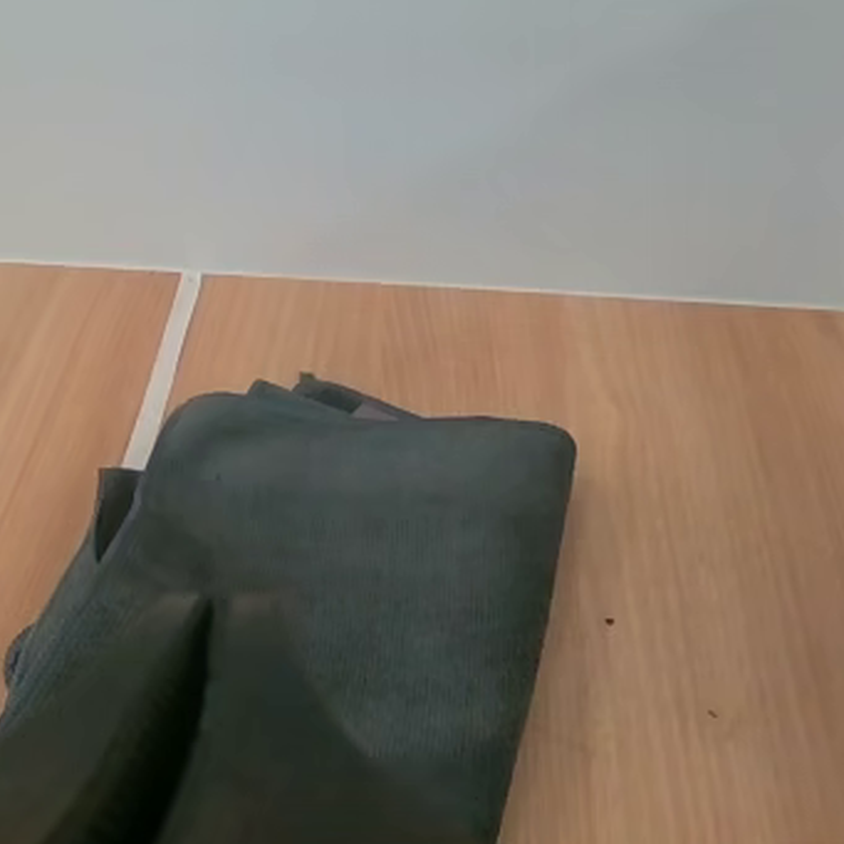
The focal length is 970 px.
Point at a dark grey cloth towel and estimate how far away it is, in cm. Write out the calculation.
Position in the image: (404, 535)
Opposite edges: (84, 541), (542, 638)
Size in the image = sqrt((542 - 84)**2 + (638 - 541)**2) = 468 px
Physical size ~ 17.9 cm
Depth = focal length * physical size / size in the image = 970 * 17.9 / 468 = 37.1 cm
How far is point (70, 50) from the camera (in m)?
0.441
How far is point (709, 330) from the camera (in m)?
0.490
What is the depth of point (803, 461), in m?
0.431
